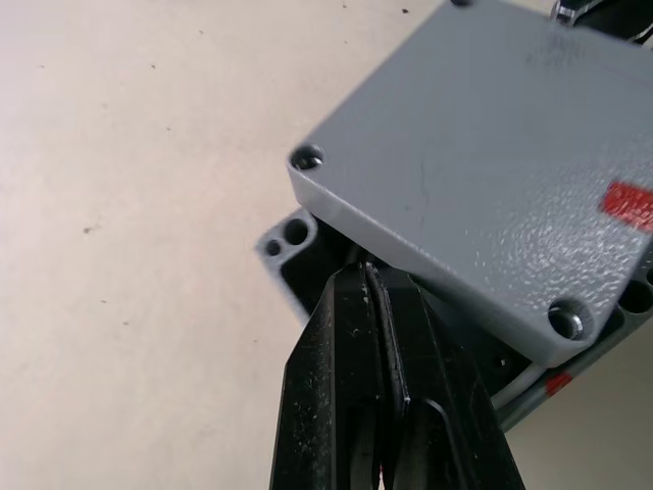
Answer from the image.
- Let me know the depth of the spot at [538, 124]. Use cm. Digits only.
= 9.2
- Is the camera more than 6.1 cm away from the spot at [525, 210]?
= Yes.
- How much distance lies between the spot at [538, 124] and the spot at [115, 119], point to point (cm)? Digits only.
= 17.3
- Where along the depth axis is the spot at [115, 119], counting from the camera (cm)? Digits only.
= 18.2
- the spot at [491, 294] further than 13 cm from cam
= No.
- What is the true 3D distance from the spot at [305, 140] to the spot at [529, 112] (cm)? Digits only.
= 5.3
